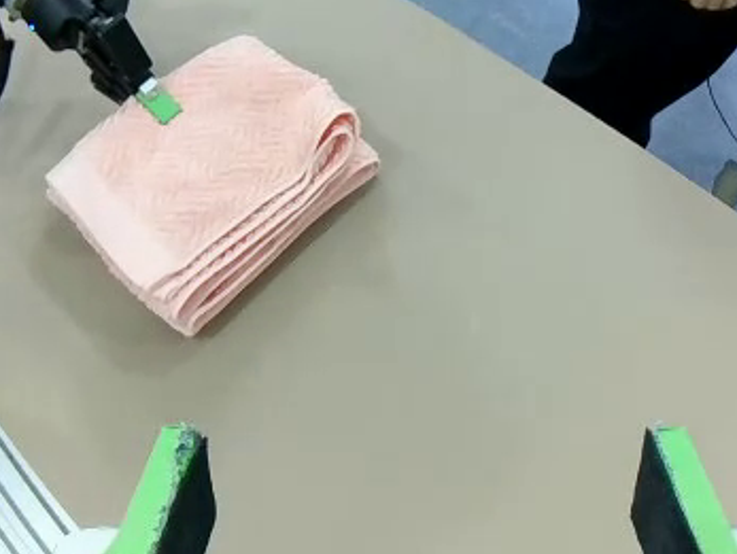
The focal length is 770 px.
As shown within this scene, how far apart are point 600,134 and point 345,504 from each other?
0.420m

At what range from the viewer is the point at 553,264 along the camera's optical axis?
652mm

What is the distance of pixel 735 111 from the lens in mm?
1762

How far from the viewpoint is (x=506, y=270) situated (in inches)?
25.63

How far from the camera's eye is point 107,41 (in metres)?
0.633

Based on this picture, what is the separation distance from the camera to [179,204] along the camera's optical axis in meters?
0.627

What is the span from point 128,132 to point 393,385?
12.77 inches

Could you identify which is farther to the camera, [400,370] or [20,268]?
[20,268]

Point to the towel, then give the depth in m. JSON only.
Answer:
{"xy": [213, 168], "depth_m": 0.643}

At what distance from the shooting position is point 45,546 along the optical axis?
69.7 centimetres

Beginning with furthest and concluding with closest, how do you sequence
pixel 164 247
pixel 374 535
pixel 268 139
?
pixel 268 139 → pixel 164 247 → pixel 374 535

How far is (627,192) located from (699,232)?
7.8cm

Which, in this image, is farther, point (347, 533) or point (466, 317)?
point (466, 317)

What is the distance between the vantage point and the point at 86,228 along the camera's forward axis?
0.617m

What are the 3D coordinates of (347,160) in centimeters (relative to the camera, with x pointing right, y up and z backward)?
(-1.9, 10.1, -66.0)

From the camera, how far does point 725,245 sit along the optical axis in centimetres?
65.2

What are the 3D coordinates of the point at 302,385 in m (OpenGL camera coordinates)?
(-0.053, -0.087, -0.612)

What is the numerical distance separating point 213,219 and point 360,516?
0.263m
